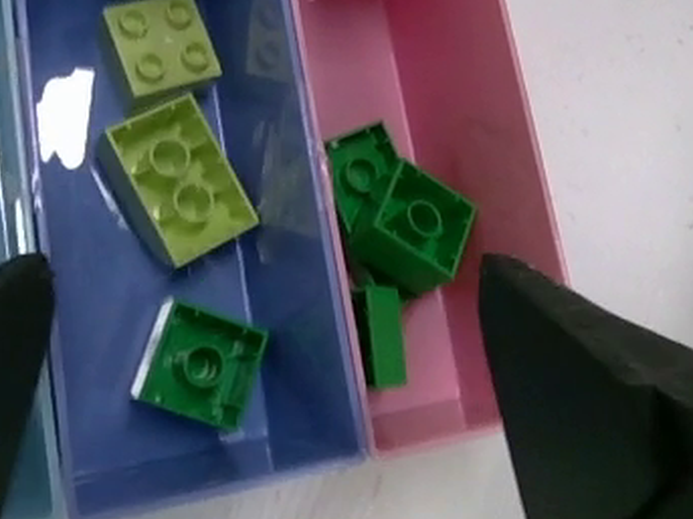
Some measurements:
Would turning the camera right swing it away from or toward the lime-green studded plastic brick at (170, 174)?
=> away from
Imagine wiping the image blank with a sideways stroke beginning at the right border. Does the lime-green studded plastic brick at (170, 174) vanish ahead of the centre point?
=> no
